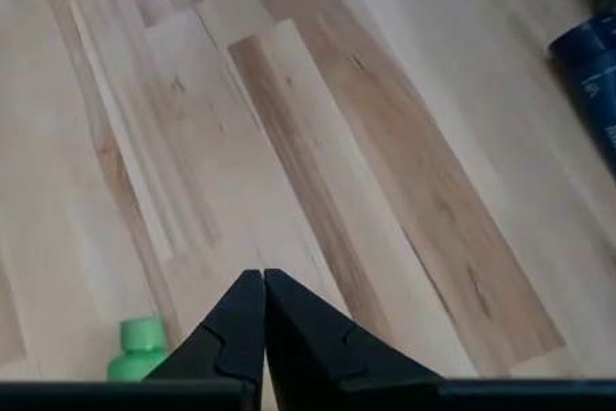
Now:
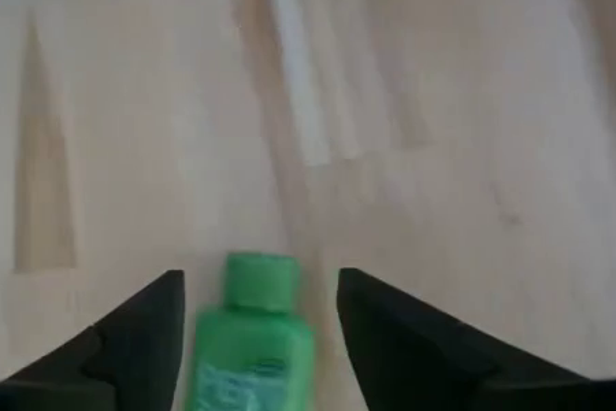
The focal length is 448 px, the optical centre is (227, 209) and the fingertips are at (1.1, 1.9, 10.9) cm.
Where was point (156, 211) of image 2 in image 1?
[73, 305]
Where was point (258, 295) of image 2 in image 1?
[141, 342]
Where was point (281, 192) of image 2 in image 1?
[147, 279]
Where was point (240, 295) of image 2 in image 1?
[130, 344]
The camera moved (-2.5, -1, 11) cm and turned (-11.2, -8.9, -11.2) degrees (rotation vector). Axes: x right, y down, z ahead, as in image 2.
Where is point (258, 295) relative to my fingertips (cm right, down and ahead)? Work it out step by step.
Match in image 1: (141, 342)
Lens distortion: small
Without the rotation = (141, 342) rotated by (11.2, 8.9, 11.2) degrees = (199, 238)
Disparity in x = 199 − 258 = -59 px
Pixels from centre = 199 − 227 = -28 px
Depth = (focal length × move right − pixels from centre × move ahead) / disparity = (448 × (-2.5) − (-28) × 11) / (-59) = (-1120 − (-308)) / (-59) = -812 / (-59) = 13.8 cm
Right of the camera = (x − centre x) × depth / focal length = (258 − 227) × 13.8 / 448 = 1.0 cm
Down from the camera = (y − centre y) × depth / focal length = (295 − 209) × 13.8 / 448 = 2.6 cm
Offset = (right, down, depth) − fingertips = (1.0, 2.6, 13.8) − (1.1, 1.9, 10.9) = (-0.1, 0.7, 2.9) cm
Would the fingertips close on that exact spot? no
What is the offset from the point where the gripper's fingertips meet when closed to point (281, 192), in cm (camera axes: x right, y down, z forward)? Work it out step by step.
Match in image 1: (147, 279)
Lens distortion: small
Without the rotation = (147, 279) rotated by (11.2, 8.9, 11.2) degrees = (214, 181)
Disparity in x = 214 − 281 = -67 px
Pixels from centre = 214 − 227 = -13 px
Depth = (focal length × move right − pixels from centre × move ahead) / disparity = (448 × (-2.5) − (-13) × 11) / (-67) = (-1120 − (-143)) / (-67) = -977 / (-67) = 14.6 cm
Right of the camera = (x − centre x) × depth / focal length = (281 − 227) × 14.6 / 448 = 1.8 cm
Down from the camera = (y − centre y) × depth / focal length = (192 − 209) × 14.6 / 448 = -0.6 cm
Offset = (right, down, depth) − fingertips = (1.8, -0.6, 14.6) − (1.1, 1.9, 10.9) = (0.7, -2.5, 3.7) cm
Would the fingertips close on that exact spot? no
